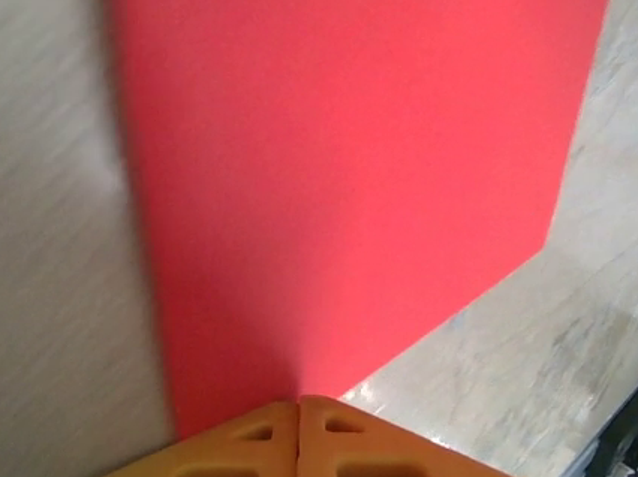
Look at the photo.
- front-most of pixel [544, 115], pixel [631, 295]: Pixel [544, 115]
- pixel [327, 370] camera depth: 96 mm
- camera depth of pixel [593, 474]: 357 mm
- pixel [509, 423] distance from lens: 191 mm
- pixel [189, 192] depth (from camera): 61 mm
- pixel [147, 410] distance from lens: 71 mm
